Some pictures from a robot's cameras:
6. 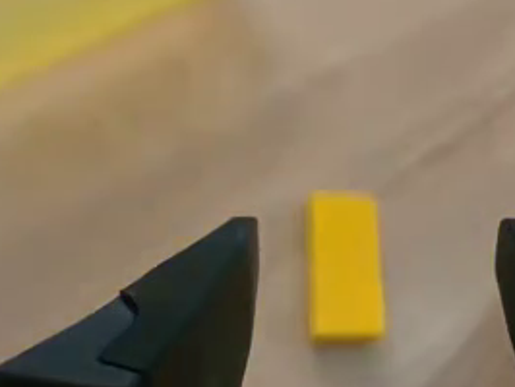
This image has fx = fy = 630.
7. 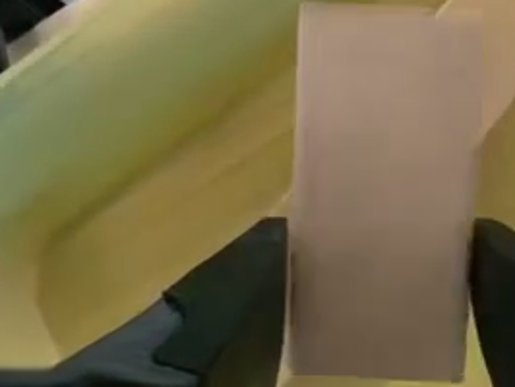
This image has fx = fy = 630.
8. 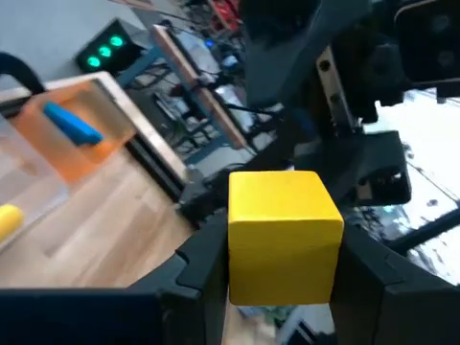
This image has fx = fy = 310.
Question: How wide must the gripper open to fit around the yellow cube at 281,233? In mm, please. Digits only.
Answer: 30

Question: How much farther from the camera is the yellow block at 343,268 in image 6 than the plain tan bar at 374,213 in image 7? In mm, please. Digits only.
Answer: 163

